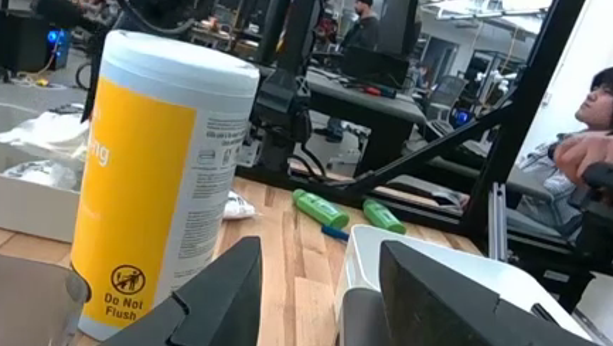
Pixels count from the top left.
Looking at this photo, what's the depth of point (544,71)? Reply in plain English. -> By my estimate, point (544,71) is 704 mm from the camera.
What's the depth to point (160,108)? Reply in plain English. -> The estimated depth of point (160,108) from the camera is 271 mm.
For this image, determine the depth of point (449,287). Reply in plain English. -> The image puts point (449,287) at a depth of 80 mm.
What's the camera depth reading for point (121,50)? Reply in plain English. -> By my estimate, point (121,50) is 267 mm from the camera.
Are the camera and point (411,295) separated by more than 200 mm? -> no
